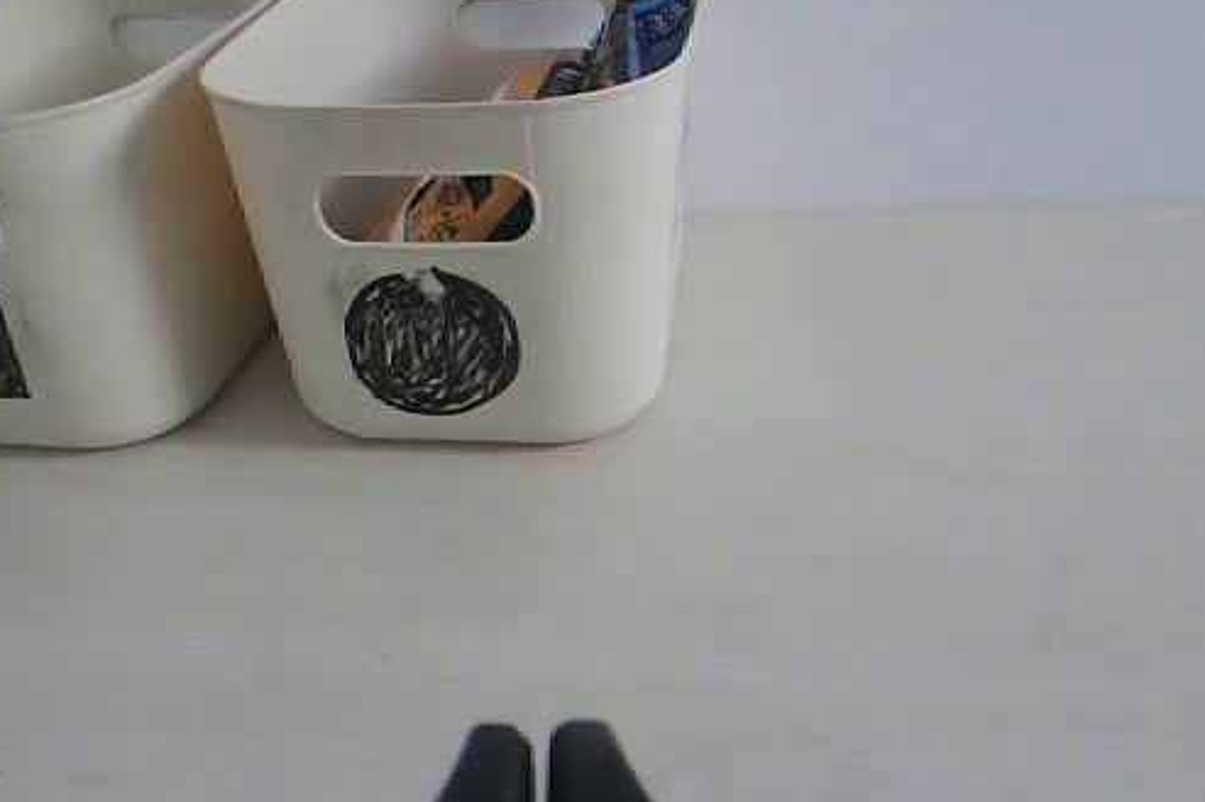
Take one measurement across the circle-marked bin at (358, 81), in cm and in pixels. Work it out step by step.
True size ~ 16.2 cm
Edge pixels: (243, 195), (680, 195)
Apparent size = 680 - 243 = 437 px
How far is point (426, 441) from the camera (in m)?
0.496
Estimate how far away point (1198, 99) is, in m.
0.603
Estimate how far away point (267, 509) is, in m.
0.465
